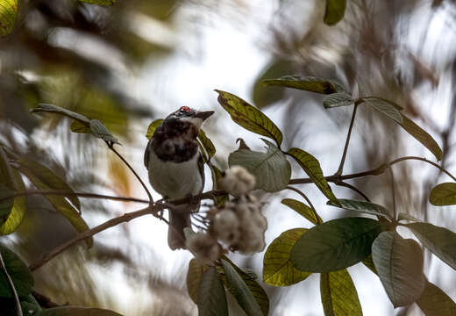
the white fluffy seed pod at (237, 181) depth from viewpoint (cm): 66.0
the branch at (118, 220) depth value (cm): 78.0
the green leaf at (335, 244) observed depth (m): 0.760
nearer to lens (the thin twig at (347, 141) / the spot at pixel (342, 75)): thin twig at (347, 141)
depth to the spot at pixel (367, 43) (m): 0.880
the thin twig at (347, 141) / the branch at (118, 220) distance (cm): 22.9
